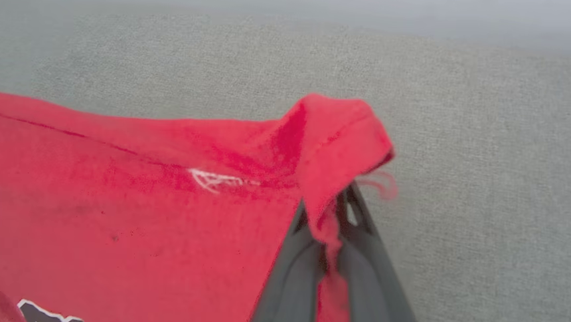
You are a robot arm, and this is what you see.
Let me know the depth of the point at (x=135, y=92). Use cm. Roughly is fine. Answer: 36 cm.
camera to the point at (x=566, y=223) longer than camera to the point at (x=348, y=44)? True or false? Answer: False.
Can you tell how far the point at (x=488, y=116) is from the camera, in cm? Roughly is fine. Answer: 27 cm.
